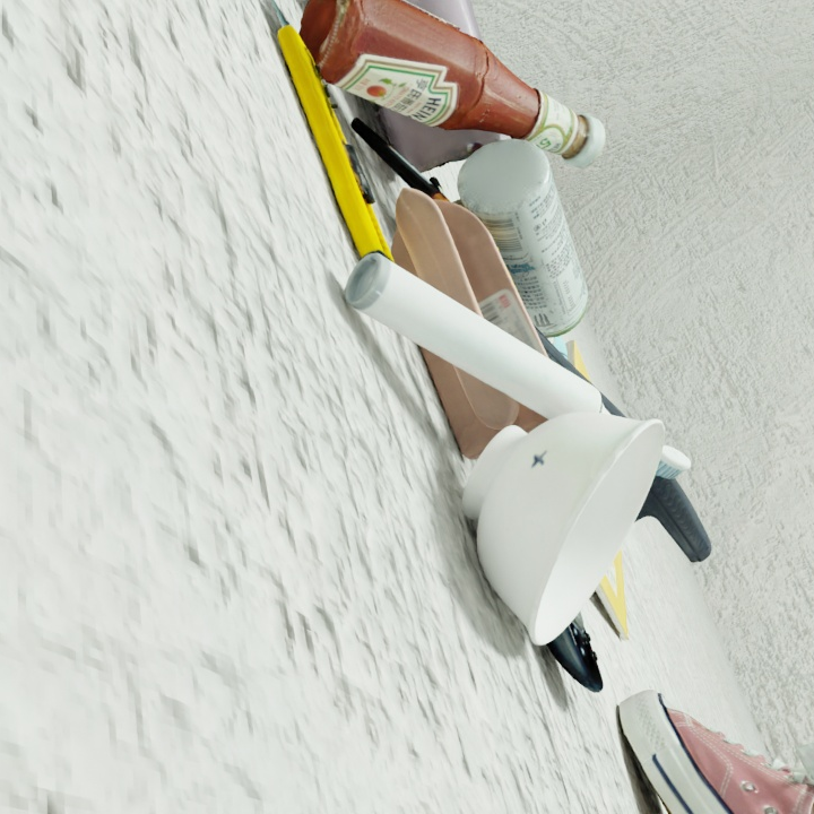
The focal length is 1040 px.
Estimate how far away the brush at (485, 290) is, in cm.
55.9
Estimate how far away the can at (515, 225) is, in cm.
68.1
